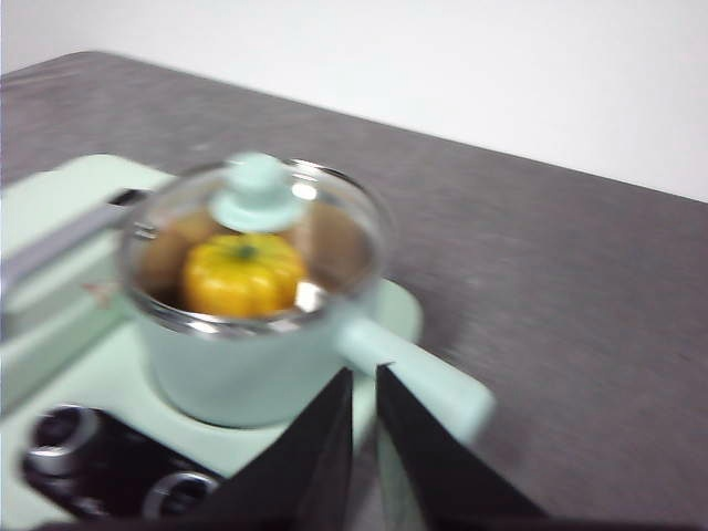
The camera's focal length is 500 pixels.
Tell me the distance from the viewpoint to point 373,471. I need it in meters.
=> 0.334m
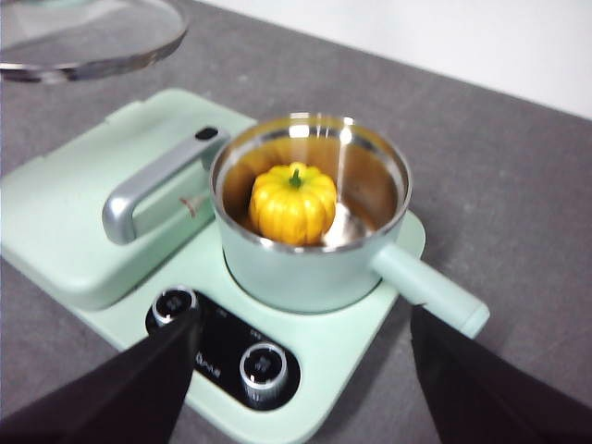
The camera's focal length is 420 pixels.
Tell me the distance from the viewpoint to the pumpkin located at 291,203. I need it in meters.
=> 0.352m
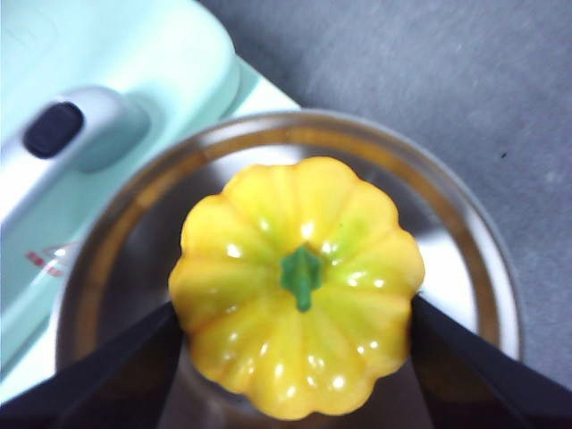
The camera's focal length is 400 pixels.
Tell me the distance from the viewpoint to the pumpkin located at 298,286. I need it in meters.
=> 0.098m
